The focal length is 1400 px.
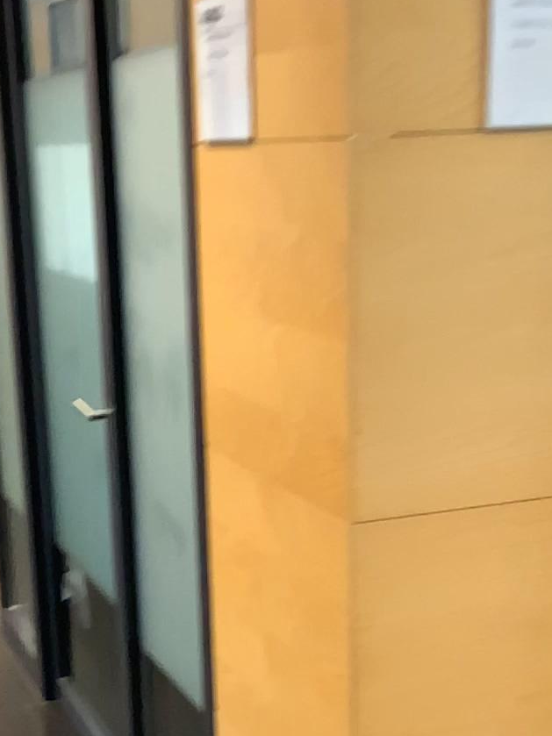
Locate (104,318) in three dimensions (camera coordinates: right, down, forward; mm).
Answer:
(-384, -109, 3156)

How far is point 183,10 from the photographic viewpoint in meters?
2.35

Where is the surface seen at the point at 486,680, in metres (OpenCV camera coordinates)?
(0.30, 0.44, 1.97)

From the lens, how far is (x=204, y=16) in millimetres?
2293

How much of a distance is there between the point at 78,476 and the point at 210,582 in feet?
4.02

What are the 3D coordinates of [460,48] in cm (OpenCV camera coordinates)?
(23, -39, 180)

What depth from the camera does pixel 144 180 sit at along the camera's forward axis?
9.36 ft

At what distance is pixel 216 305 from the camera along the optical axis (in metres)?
2.36

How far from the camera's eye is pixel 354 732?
1.99m

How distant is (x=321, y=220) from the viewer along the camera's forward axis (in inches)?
75.2

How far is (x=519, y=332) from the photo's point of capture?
1902 mm

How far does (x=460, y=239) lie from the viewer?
6.07 ft

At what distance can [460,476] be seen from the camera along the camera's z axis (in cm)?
190
